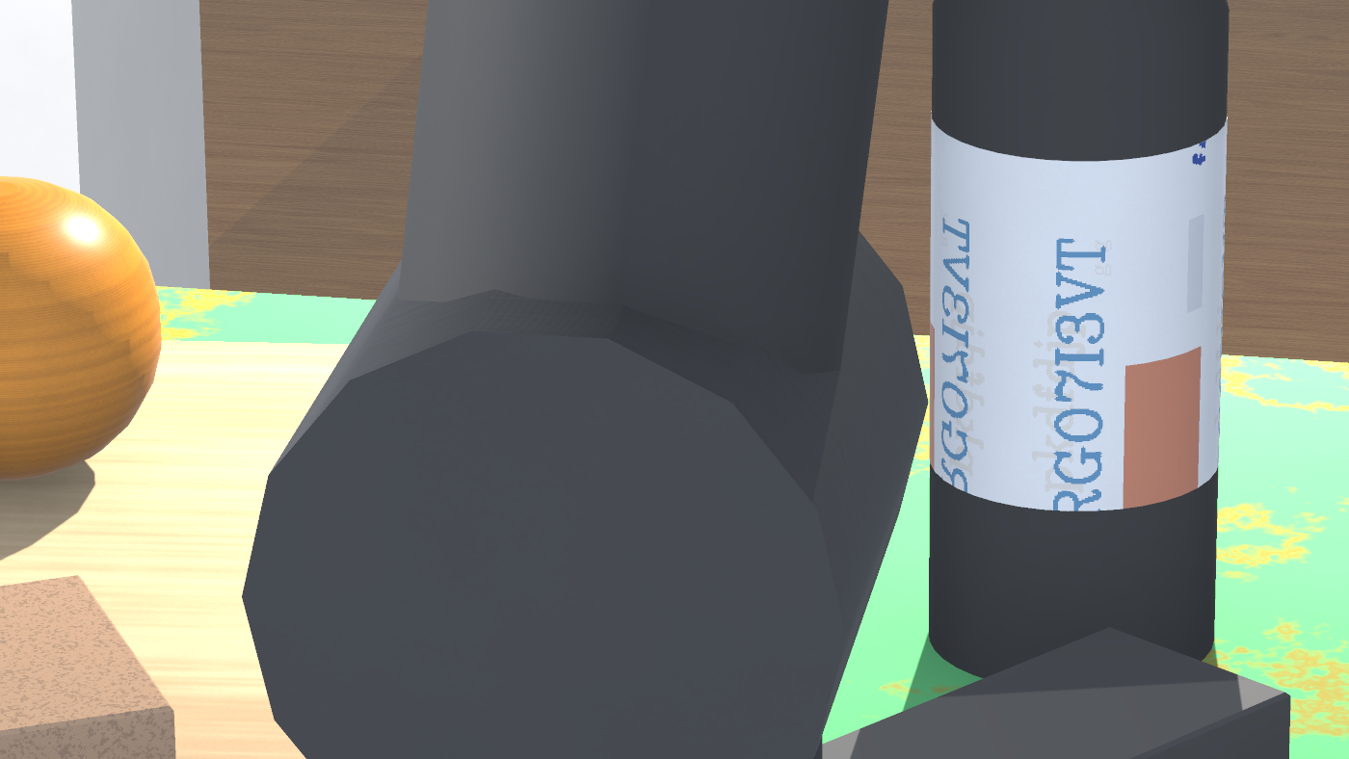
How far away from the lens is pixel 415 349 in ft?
3.18

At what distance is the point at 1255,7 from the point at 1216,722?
2.97 m

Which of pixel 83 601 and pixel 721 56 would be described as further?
pixel 83 601

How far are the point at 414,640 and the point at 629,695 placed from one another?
3.6 cm

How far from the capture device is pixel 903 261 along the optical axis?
11.952 ft

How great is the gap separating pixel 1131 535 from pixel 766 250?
0.928 ft

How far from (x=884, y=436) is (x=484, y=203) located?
3.51 inches

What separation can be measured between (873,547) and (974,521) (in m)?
0.25

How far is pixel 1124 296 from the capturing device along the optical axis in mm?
1228

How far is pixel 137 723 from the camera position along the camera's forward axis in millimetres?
1192

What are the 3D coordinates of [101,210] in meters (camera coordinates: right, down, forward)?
(-0.128, -0.038, 1.366)

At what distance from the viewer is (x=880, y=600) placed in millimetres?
1304

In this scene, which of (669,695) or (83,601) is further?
(83,601)

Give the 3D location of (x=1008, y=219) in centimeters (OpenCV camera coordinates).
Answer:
(6.7, -3.2, 122.6)

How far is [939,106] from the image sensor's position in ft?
4.05

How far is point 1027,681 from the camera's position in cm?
120.3

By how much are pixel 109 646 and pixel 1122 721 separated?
0.20 meters

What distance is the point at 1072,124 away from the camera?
3.985 feet

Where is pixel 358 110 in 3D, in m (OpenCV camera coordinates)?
(-0.203, -0.173, 3.926)

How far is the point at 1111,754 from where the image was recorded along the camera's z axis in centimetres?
117.0
